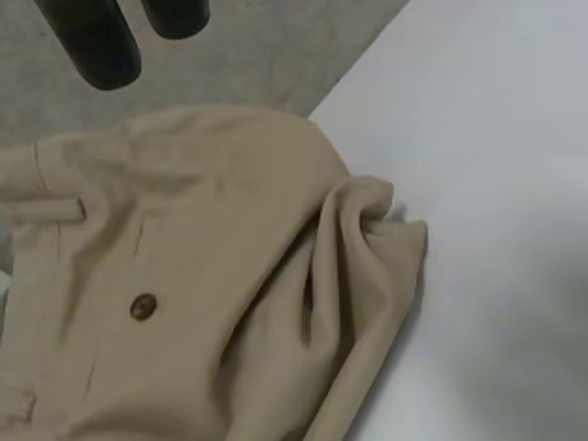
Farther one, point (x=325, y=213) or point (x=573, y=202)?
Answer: Point (x=325, y=213).
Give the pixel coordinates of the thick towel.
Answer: Thick towel not visible.
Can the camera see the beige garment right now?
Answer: Yep.
